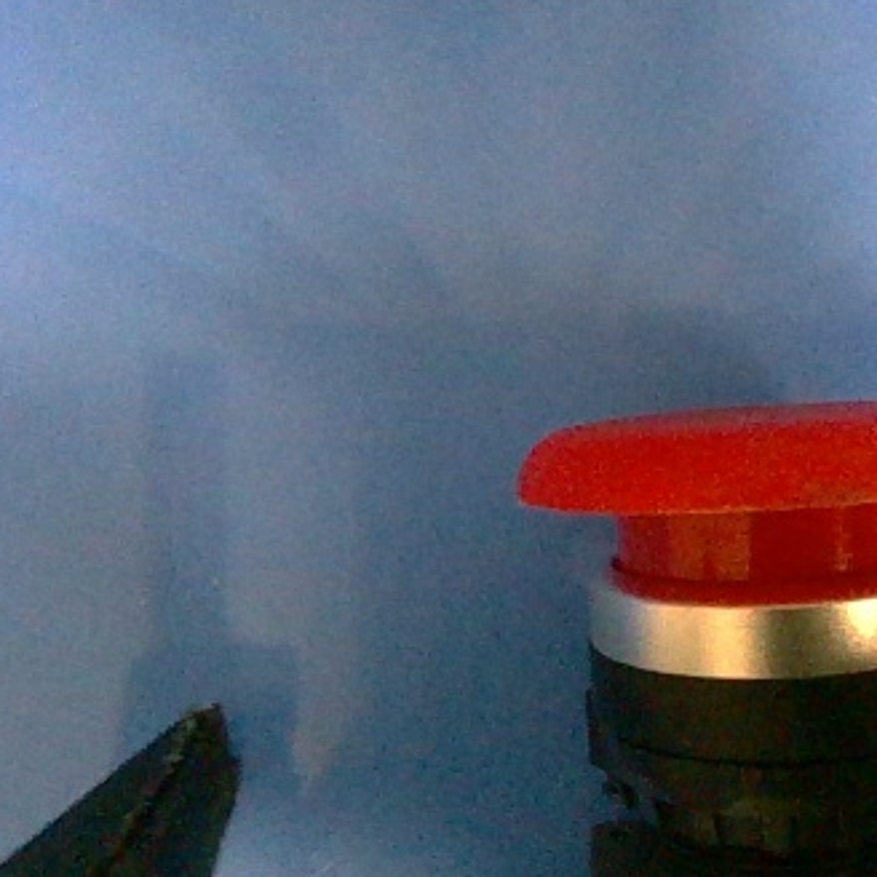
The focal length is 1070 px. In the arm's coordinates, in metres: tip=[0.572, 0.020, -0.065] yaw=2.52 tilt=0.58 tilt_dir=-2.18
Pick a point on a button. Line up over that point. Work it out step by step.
Button: at (776, 643)
Where the gripper would land: (614, 721)
Offset right in the picture ≈ 0.009 m
Offset up in the picture ≈ 0.010 m
Picture right, in the arm's axes = (cos(yaw), sin(yaw)) = (cos(2.52), sin(2.52)) = (-0.813, 0.582)
Picture up, in the arm's axes = (-sin(yaw), cos(yaw)) = (-0.582, -0.813)
Move = offset right * picture right + offset up * picture up = 0.009 * (-0.813, 0.582) + 0.010 * (-0.582, -0.813) = (-0.013, -0.003) m
Target = tip + move = (0.572, 0.020) + (-0.013, -0.003) = (0.559, 0.017) m
Distance to move = sqrt((-0.013)^2 + (-0.003)^2) = 0.013 m
Lined up before the move (within 0.02 m)? 0.013 < 0.02, so yes
